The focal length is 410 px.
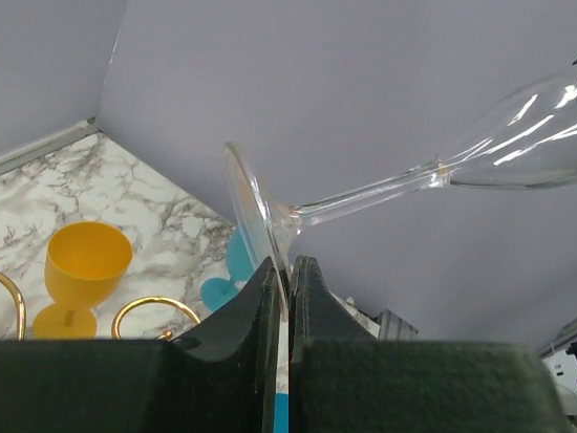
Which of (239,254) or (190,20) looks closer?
(239,254)

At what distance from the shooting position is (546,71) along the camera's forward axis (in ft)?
1.906

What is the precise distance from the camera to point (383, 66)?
0.653 meters

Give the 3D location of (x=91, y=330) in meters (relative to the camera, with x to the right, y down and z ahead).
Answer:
(-0.264, 0.154, 0.563)

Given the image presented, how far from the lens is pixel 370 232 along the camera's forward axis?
2.658 ft

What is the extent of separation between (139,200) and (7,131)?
0.227m

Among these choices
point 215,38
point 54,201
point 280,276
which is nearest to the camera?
point 280,276

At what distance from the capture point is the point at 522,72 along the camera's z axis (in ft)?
1.940

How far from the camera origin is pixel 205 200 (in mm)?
902

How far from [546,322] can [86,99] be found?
1005mm

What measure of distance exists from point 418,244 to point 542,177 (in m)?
0.615

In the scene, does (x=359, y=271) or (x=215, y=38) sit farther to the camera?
(x=359, y=271)

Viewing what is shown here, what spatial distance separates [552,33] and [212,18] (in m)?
0.531

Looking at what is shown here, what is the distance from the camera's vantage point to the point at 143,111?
846 mm

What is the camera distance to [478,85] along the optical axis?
0.619 m

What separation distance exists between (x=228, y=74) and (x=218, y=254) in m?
0.329

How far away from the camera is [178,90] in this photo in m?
0.795

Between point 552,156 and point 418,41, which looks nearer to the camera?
point 552,156

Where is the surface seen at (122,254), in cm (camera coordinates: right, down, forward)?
(-19.5, 4.4, 49.1)

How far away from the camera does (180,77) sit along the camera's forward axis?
2.561 ft

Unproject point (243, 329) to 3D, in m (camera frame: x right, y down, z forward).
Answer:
(-0.009, 0.023, 0.083)

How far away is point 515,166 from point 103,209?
2.217 feet

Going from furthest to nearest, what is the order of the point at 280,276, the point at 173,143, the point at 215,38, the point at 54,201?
the point at 173,143 > the point at 215,38 > the point at 54,201 > the point at 280,276
